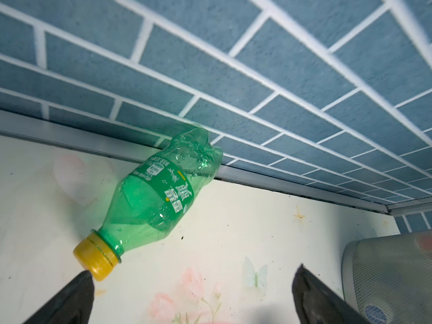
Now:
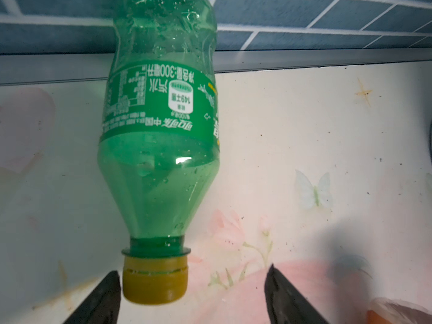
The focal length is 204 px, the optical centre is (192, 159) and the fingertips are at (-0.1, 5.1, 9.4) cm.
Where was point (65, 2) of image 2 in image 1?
[139, 122]
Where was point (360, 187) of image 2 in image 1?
[287, 283]
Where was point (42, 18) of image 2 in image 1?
[123, 124]
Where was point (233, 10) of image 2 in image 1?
[226, 147]
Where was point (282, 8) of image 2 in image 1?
[253, 153]
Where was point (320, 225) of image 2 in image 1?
[255, 302]
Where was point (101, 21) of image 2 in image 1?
[153, 133]
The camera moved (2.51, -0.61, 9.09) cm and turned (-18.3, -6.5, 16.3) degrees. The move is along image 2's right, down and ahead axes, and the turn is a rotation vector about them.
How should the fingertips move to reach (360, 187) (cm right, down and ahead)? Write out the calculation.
Match in image 1: (287, 283)
Lens distortion: small
Without the rotation = (287, 283) rotated by (18.3, 6.5, -16.3) degrees = (326, 180)
Shift in x = 326 - 360 = -34 px
Pixels from centre = 326 - 192 = 134 px
Depth = (focal length · move right - pixels from centre · move ahead) / shift = (204 · 2.51 - 134 · 9.09) / (-34) = (512.04 - 1218.06) / (-34) = -706.02 / (-34) = 20.8 cm
Right of the camera ≈ 17.2 cm
Down from the camera ≈ 2.6 cm
From the fingertips = (right, down, depth) - fingertips = (17.2, 2.6, 20.8) - (-0.1, 5.1, 9.4) = (17.3, -2.5, 11.4) cm
If I closed now, would that point be between the fingertips? no
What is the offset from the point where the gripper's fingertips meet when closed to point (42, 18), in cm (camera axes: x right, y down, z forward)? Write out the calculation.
Match in image 1: (123, 124)
Lens distortion: small
Without the rotation = (123, 124) rotated by (18.3, 6.5, -16.3) degrees = (126, 74)
Shift in x = 126 - 42 = 84 px
Pixels from centre = 126 - 192 = -66 px
Depth = (focal length · move right - pixels from centre · move ahead) / shift = (204 · 2.51 - (-66) · 9.09) / 84 = (512.04 - (-599.94)) / 84 = 1111.98 / 84 = 13.2 cm
Right of the camera ≈ -9.7 cm
Down from the camera ≈ -8.6 cm
From the fingertips = (right, down, depth) - fingertips = (-9.7, -8.6, 13.2) - (-0.1, 5.1, 9.4) = (-9.6, -13.7, 3.8) cm
If I closed now, would that point be between the fingertips? no
